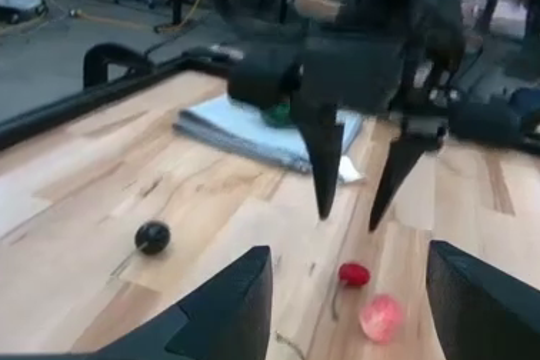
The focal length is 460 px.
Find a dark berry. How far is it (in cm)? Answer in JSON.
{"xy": [152, 236], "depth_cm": 32.8}
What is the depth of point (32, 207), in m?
0.359
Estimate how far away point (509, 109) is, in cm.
27.8
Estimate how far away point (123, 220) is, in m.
0.366
